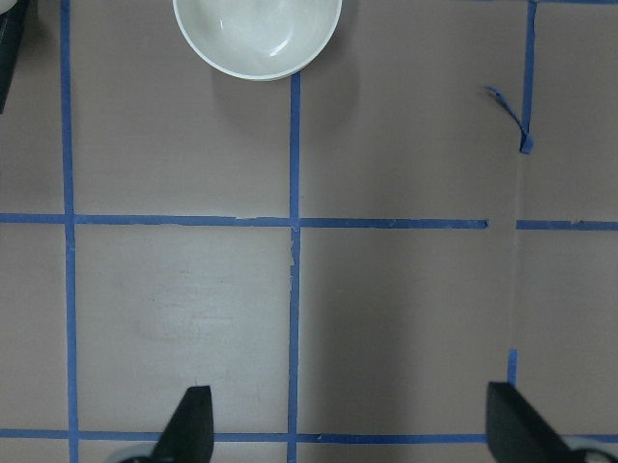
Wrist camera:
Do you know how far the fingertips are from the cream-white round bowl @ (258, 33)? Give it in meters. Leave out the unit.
0.405
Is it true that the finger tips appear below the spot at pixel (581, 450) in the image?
no
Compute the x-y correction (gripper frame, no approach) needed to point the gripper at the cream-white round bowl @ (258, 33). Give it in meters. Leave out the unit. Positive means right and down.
(-0.070, -0.228)
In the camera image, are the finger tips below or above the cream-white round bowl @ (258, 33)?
below
